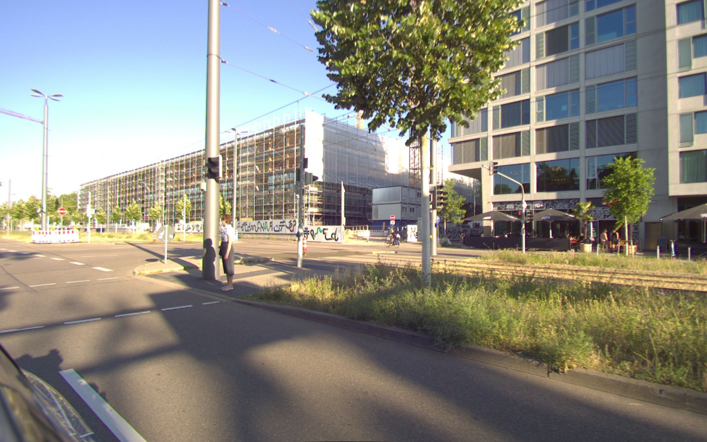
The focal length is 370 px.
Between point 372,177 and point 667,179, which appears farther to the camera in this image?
point 372,177

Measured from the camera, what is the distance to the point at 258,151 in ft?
255

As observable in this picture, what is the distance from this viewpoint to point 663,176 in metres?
29.8

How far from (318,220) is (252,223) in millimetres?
21457

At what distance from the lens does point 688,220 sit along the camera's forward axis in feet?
94.8

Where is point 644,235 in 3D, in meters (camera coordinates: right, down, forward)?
(24.61, 1.29, 30.52)

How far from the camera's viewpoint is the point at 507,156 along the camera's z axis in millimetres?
38257

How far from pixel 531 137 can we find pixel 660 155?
10110 mm

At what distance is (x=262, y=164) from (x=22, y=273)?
203 feet

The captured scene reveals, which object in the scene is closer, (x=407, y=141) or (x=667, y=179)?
(x=407, y=141)

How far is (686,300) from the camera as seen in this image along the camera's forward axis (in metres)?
6.30

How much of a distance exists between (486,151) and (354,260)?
2945 centimetres

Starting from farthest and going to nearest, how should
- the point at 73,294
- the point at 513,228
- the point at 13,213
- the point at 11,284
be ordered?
1. the point at 13,213
2. the point at 513,228
3. the point at 11,284
4. the point at 73,294

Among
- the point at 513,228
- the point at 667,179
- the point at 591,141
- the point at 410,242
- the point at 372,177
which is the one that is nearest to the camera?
the point at 667,179

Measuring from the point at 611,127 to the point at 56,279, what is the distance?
39.6 m

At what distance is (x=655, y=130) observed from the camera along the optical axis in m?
30.2

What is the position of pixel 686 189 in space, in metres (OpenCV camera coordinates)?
(25.22, -2.22, 27.34)

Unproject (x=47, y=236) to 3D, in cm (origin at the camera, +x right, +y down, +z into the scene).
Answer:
(-2477, 135, 3028)

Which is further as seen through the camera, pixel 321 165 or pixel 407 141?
pixel 321 165

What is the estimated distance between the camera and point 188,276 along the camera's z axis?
10.5 meters

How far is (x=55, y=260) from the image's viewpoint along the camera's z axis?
16131 mm

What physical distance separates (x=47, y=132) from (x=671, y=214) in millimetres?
52026

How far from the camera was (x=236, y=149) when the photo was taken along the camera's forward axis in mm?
77843
